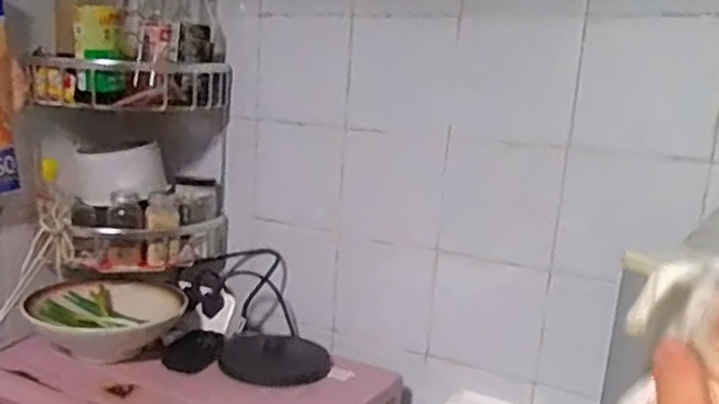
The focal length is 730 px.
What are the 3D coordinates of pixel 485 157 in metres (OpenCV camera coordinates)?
(0.158, -0.055, 0.945)

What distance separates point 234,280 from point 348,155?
0.27 metres

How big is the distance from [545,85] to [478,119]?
90 mm

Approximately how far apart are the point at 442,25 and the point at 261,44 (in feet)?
0.91

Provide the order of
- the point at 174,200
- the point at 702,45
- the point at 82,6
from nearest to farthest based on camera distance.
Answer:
1. the point at 702,45
2. the point at 82,6
3. the point at 174,200

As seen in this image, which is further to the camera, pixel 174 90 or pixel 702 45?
pixel 174 90

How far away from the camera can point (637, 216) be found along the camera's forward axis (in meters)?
0.86

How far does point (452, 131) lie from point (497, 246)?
0.16m

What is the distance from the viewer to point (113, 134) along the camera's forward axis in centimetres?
105.9

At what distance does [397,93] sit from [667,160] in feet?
1.10

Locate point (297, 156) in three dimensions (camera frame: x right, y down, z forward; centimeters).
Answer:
(-9.2, -6.5, 106.2)

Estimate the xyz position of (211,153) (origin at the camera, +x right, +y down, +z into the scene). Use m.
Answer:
(-0.227, -0.073, 1.107)

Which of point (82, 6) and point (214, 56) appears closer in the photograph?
point (82, 6)

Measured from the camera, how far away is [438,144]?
0.97 meters

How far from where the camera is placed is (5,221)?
987mm

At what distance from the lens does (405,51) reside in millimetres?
970

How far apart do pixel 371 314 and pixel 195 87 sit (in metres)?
0.41

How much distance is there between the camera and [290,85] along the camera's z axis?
105.9 cm

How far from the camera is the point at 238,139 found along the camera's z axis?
1.10 meters

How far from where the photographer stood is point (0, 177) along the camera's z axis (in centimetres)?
96.9

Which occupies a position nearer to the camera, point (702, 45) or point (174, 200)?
point (702, 45)

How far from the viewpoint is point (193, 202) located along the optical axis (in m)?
1.06

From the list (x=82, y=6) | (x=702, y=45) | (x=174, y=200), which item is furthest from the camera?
(x=174, y=200)
